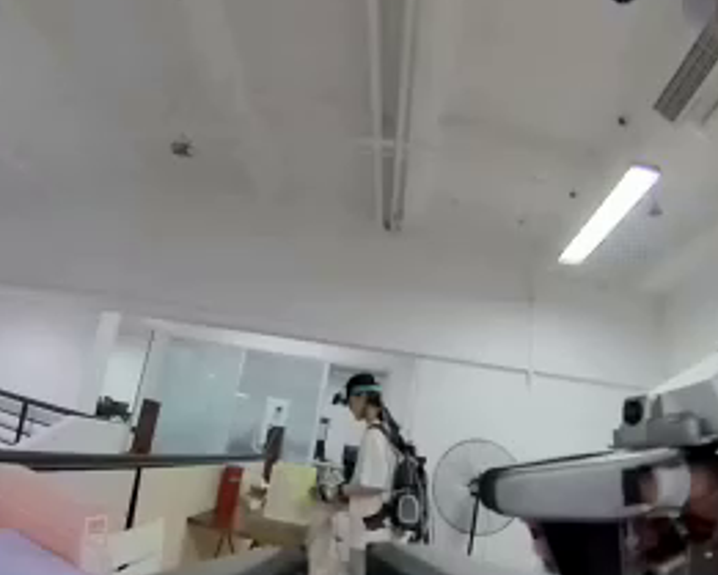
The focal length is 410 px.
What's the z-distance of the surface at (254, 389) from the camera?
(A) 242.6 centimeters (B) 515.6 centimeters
(B) 515.6 centimeters
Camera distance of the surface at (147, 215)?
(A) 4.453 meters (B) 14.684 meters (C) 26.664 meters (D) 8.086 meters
(A) 4.453 meters
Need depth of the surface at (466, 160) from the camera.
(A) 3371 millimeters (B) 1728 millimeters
(A) 3371 millimeters
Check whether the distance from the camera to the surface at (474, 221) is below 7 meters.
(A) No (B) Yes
(B) Yes
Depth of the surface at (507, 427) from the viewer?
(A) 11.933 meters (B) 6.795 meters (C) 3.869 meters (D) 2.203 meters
(C) 3.869 meters
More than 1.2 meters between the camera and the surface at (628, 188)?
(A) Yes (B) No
(A) Yes
